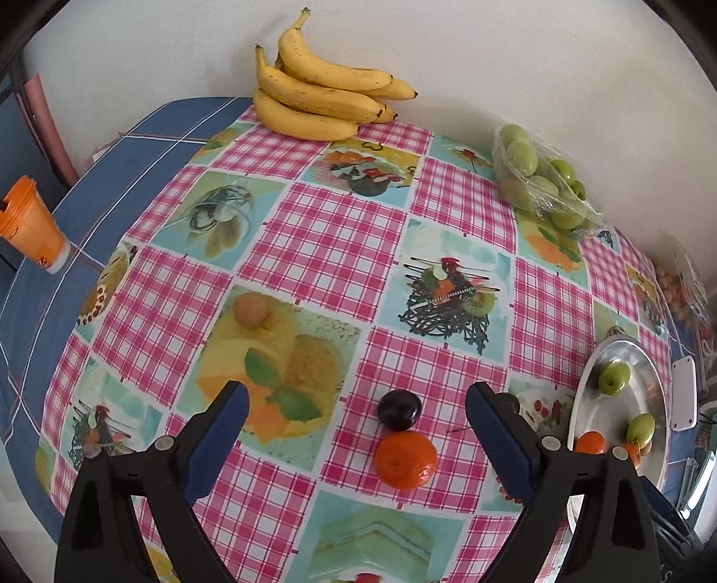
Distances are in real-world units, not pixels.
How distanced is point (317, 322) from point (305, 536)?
0.542ft

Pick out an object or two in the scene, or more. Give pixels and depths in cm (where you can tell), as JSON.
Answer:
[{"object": "orange cup", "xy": [29, 230]}, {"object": "small brown fruit", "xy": [250, 311], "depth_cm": 19.6}, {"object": "dark plum", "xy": [399, 409], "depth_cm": 16.9}, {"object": "tangerine", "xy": [405, 460], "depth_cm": 14.5}]

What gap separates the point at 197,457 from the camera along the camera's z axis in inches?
2.43

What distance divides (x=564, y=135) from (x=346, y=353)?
0.44 meters

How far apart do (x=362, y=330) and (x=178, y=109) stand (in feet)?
1.86

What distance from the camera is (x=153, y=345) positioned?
0.19 m

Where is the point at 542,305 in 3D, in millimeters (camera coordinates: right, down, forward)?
(187, 12, 244)

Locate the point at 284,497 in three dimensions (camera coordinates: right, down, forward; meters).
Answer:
(-0.051, 0.141, 0.152)

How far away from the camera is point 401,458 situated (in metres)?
0.15

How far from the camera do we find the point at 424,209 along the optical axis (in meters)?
0.28

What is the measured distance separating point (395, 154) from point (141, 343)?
0.35 meters

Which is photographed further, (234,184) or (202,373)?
(234,184)

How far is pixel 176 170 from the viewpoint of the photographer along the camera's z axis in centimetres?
29.4

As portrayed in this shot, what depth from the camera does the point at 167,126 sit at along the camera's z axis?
35.8 centimetres

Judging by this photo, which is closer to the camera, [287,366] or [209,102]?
[287,366]

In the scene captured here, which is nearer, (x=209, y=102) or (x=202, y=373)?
(x=202, y=373)

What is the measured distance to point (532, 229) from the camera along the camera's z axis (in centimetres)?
29.4

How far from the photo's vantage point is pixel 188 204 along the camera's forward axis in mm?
264
